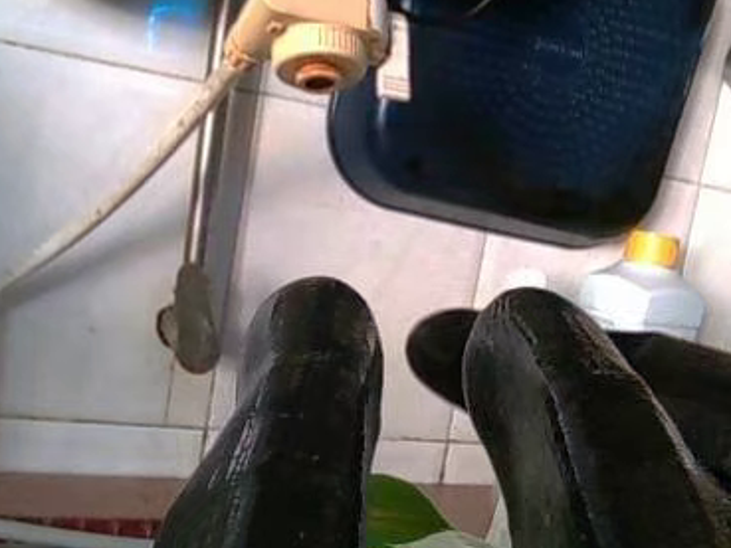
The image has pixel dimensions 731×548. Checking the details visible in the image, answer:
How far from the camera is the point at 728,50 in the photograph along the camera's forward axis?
0.637 metres

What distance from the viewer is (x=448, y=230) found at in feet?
1.972

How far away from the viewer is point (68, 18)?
0.490 metres

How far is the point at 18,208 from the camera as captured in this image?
1.624 ft

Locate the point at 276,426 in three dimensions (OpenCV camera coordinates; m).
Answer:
(-0.008, 0.013, 0.068)

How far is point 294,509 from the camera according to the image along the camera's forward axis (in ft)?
0.198

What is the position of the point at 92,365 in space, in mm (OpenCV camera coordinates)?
(-179, 60, 524)

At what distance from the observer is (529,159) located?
561 mm

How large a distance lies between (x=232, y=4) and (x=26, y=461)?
322mm

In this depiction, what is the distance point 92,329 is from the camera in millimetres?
521

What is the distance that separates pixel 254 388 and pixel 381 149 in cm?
46.4

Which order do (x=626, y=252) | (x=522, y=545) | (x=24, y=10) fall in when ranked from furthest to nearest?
(x=626, y=252) > (x=24, y=10) > (x=522, y=545)

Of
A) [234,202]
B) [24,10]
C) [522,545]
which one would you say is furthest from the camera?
[234,202]

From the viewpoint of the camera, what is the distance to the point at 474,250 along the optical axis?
2.003 feet

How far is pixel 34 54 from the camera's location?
0.486m

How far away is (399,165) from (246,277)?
130 mm

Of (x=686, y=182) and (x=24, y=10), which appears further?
(x=686, y=182)

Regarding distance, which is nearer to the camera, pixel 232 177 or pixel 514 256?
pixel 232 177

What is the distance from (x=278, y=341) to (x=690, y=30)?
57.2 centimetres

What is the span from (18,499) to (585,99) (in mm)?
456

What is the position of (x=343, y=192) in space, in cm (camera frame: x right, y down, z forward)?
(-1.5, -5.7, 56.8)

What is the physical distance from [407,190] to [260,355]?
0.471m

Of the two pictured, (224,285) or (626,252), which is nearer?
(224,285)
